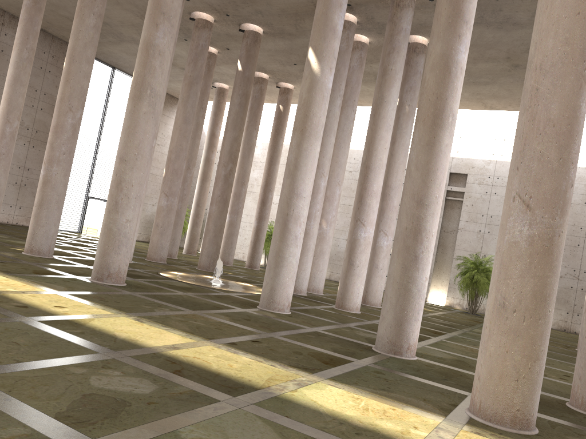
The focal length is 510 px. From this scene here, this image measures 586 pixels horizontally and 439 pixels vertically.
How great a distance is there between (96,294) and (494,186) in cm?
2270

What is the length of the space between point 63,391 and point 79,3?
14.0 meters

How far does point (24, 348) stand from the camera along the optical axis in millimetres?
5782

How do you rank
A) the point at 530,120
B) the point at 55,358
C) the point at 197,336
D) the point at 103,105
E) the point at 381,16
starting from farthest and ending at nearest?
the point at 103,105
the point at 381,16
the point at 197,336
the point at 530,120
the point at 55,358

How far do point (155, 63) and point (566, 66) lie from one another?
30.1 ft

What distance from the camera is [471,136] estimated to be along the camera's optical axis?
28.2m

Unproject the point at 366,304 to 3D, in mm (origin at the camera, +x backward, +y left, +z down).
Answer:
(-19115, -2770, 3201)

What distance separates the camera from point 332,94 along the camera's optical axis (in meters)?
18.7

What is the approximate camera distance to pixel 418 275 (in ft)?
31.9

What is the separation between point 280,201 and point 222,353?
615 cm

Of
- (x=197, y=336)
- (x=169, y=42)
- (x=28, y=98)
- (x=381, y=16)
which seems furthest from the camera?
(x=28, y=98)

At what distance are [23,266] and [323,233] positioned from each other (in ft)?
35.8

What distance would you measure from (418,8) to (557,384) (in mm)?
12894

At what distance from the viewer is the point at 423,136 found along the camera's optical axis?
32.6 feet

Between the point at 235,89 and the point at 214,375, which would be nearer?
the point at 214,375

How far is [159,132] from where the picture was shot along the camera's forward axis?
1390 inches

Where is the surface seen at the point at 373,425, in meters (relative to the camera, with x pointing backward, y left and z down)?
(-5.41, -0.86, 2.20)

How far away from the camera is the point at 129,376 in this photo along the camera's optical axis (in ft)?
18.0

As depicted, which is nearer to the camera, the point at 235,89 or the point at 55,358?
the point at 55,358

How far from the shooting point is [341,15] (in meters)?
13.2

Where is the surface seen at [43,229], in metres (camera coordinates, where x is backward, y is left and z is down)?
(-14.93, 7.35, 0.29)

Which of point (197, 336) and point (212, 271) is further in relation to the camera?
point (212, 271)

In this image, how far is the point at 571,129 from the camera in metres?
6.37
